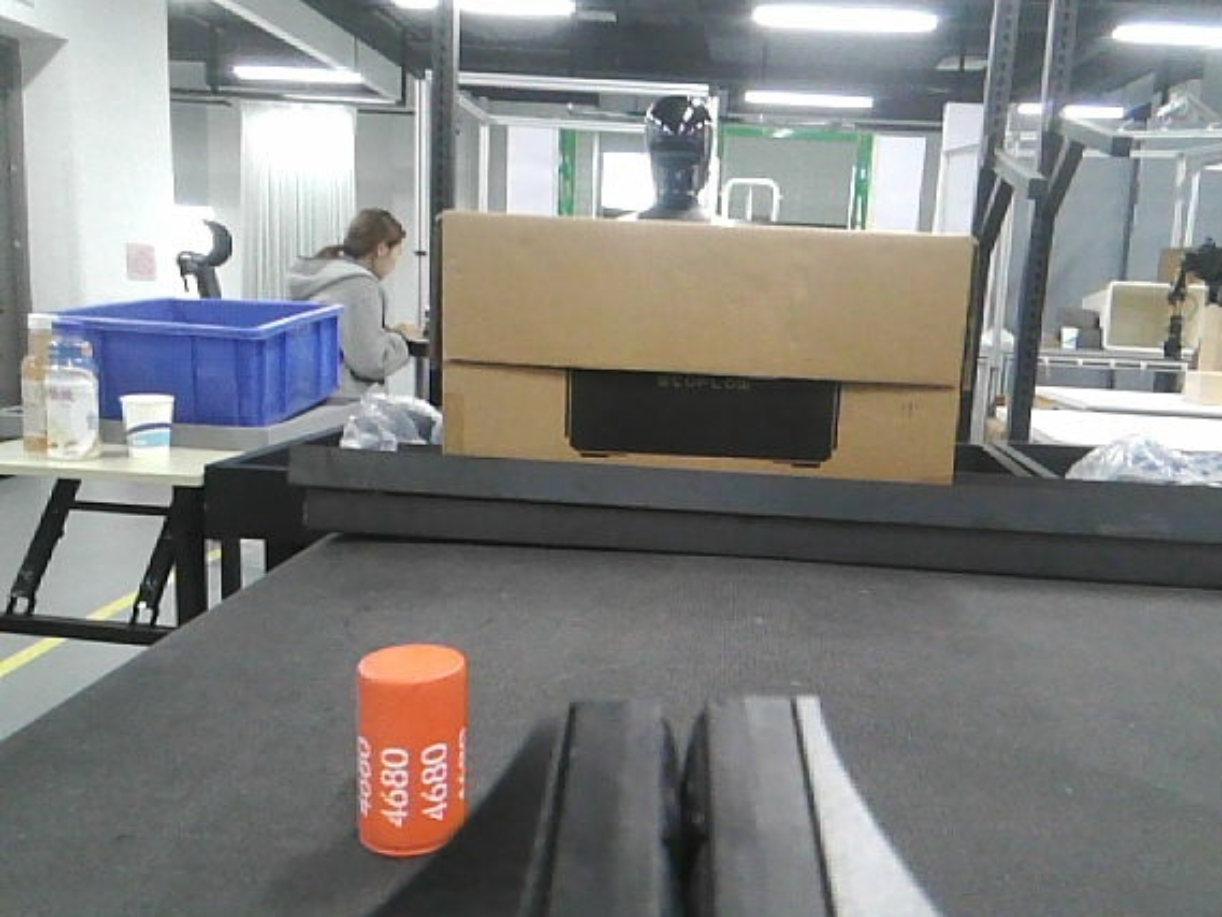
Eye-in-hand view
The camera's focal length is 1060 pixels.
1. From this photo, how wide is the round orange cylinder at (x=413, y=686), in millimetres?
approx. 45 mm
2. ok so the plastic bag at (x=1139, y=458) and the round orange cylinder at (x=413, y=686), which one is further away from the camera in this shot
the plastic bag
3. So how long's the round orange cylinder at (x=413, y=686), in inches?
approx. 3.5 in
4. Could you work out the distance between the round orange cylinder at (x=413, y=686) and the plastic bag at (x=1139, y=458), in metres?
approx. 1.521 m
